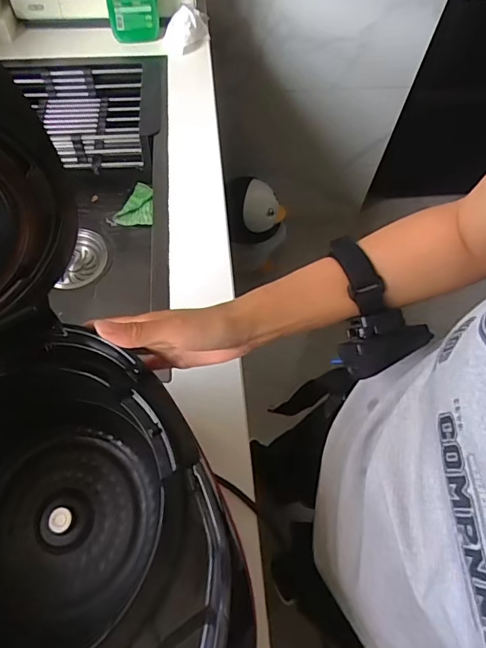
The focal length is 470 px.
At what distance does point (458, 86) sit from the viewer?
4.525 ft

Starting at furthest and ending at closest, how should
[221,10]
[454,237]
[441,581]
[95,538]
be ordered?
[221,10] > [95,538] > [454,237] > [441,581]

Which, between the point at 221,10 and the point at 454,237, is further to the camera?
the point at 221,10

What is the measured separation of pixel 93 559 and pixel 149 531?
5.2cm

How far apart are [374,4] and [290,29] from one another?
0.661 ft

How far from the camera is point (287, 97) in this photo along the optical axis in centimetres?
132.1

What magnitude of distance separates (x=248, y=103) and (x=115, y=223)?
681 millimetres

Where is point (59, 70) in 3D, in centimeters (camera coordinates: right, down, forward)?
(-35.8, -49.4, 82.9)

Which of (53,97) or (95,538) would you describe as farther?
(53,97)

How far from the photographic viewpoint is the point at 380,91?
51.24 inches

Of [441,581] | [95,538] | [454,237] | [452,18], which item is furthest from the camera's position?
[452,18]

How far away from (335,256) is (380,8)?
99.8cm

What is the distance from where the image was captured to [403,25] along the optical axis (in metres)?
1.12

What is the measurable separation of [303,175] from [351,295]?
1.37 meters

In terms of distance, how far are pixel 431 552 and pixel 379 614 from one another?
7.4cm

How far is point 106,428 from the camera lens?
464 mm

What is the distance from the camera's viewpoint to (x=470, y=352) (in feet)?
0.85

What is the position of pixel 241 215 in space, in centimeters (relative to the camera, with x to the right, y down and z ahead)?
(-0.6, -32.8, 136.4)

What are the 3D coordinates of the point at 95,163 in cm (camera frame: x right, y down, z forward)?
(-27.0, -29.3, 80.2)

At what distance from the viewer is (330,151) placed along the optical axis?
154.9cm

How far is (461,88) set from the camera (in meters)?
1.39

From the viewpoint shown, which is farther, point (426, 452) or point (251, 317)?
point (251, 317)

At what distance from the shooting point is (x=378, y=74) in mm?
1245
